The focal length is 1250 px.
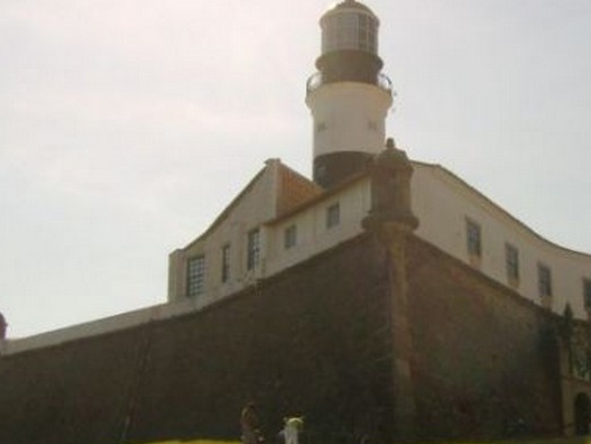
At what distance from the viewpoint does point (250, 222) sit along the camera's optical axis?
39.5m

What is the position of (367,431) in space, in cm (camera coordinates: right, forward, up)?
(175, 3057, -510)

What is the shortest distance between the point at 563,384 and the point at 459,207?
6.75m

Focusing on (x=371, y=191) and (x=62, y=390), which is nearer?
(x=371, y=191)

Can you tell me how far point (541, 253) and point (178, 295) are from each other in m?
12.1

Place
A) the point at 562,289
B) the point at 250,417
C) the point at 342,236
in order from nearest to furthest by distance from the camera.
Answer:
the point at 250,417, the point at 342,236, the point at 562,289

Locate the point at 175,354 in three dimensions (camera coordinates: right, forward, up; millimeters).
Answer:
(-3711, 39400, -4130)

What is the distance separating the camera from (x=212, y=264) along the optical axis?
40.8m

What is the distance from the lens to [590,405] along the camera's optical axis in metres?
39.5

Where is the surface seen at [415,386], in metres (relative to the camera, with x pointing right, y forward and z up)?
(3.00, 31.28, -4.11)

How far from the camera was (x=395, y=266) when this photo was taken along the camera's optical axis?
105ft

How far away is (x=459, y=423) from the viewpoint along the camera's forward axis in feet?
106

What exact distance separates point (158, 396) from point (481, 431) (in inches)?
431

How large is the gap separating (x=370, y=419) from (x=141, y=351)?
12.1m

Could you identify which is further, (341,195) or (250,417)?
(341,195)

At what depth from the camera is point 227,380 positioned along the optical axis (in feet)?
120

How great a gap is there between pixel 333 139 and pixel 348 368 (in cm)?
1207

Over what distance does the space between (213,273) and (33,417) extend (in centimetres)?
865

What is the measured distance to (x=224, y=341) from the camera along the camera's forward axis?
37483 millimetres

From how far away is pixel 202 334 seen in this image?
3876 cm

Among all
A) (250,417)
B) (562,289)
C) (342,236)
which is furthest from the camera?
(562,289)

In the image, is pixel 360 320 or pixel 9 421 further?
pixel 9 421

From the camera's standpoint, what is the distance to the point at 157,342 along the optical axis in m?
40.4
